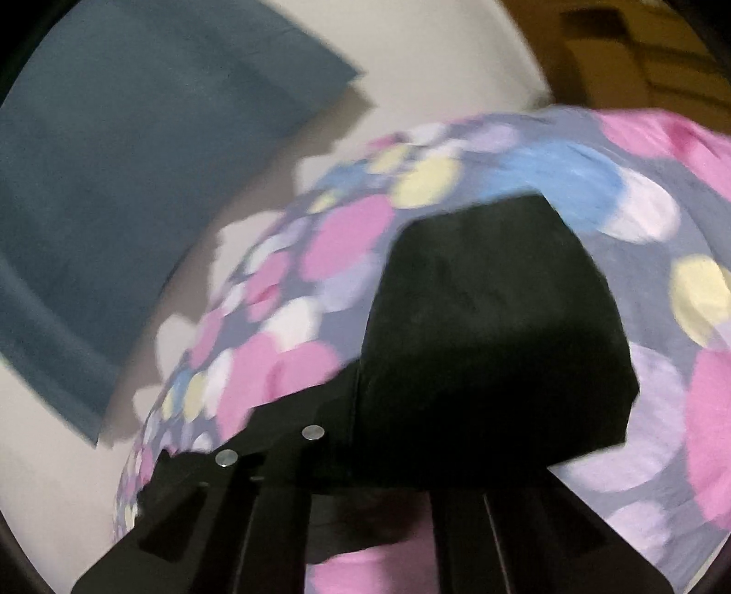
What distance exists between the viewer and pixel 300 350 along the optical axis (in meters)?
0.289

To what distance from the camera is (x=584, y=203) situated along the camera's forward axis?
0.153 m

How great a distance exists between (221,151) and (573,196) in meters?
0.701

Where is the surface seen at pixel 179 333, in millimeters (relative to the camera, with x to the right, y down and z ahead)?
(-560, 105, 713)

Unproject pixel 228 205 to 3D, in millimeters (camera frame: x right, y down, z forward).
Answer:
(-380, -256, 692)

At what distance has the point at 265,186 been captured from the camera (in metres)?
0.726

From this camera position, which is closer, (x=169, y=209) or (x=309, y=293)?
(x=309, y=293)

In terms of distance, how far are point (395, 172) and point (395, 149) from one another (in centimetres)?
10.5

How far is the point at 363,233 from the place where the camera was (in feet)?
1.135

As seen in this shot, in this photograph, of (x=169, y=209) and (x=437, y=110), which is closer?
(x=169, y=209)

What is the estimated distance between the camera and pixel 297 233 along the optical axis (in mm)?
519

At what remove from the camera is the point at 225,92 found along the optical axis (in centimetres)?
48.4

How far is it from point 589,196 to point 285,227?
55.7 cm

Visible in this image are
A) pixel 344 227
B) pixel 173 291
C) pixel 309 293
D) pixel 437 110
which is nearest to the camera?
pixel 309 293

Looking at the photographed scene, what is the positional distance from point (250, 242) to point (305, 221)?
0.984 feet

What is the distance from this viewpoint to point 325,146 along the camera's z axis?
0.767m

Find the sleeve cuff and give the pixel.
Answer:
(496, 320)

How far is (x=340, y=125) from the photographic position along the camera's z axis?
76.4 centimetres
